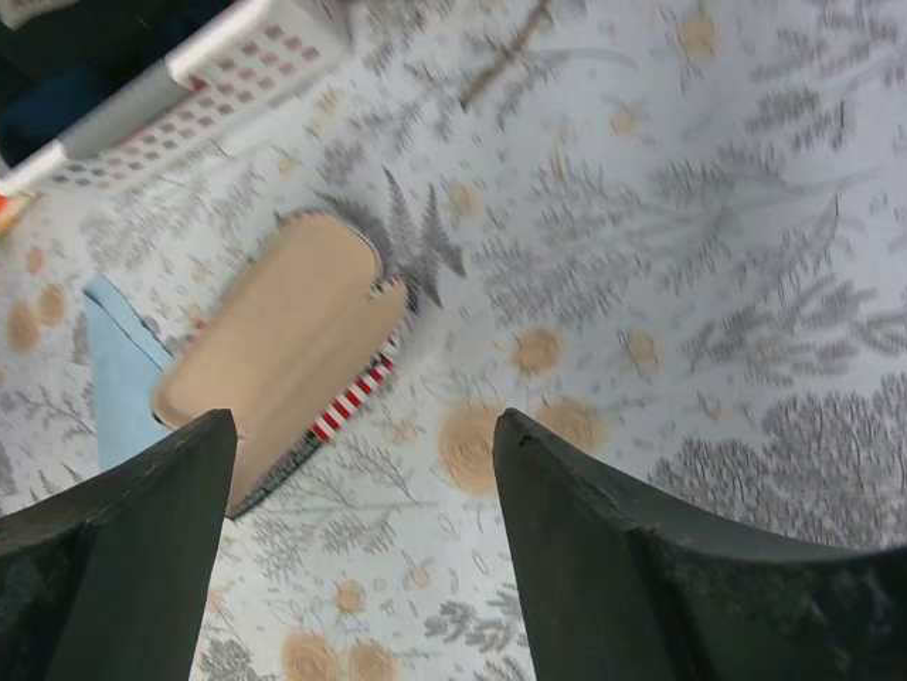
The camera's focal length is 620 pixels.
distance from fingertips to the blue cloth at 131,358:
12.0in
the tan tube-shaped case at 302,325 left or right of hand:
left
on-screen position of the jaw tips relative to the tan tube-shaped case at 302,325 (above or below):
below
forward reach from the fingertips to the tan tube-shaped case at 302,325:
5.2in
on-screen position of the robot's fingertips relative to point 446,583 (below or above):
above
